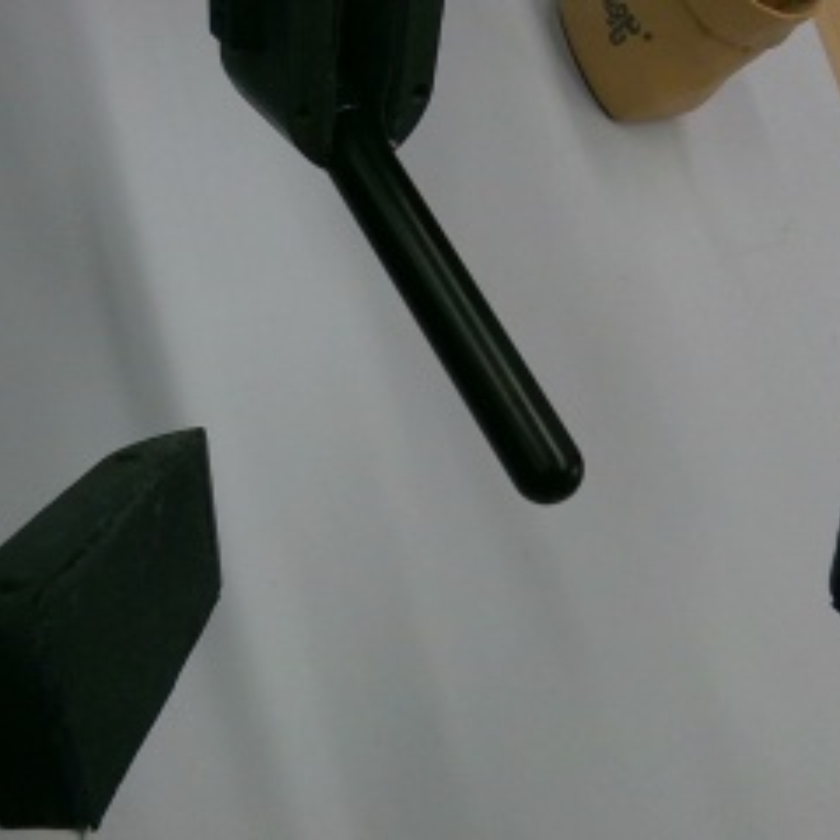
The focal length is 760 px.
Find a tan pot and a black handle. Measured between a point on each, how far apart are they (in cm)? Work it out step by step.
Tan pot: pixel (656, 47), depth ≈ 30.1 cm
Black handle: pixel (523, 428), depth ≈ 12.1 cm
Difference across the image ≈ 16.4 cm
Depth difference = 30.1 − 12.1 = 18.0 cm
Straight-line distance = √(difference across the image² + depth difference²) = √(16.4² + 18.0²) = 24.4 cm
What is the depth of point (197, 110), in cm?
24.0
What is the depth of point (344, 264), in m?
0.25
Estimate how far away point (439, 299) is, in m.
0.12
